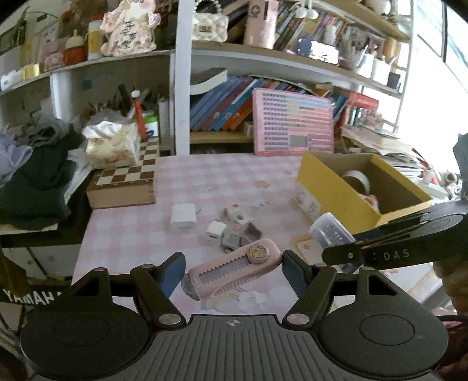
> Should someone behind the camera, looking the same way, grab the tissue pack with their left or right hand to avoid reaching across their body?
Left
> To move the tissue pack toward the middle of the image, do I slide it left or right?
Right
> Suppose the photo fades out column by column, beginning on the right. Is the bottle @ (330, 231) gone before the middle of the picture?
Yes
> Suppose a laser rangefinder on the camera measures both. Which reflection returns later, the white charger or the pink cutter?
The white charger
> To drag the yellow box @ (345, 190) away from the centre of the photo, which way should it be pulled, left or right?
Right
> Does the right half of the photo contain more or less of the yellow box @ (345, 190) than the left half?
More
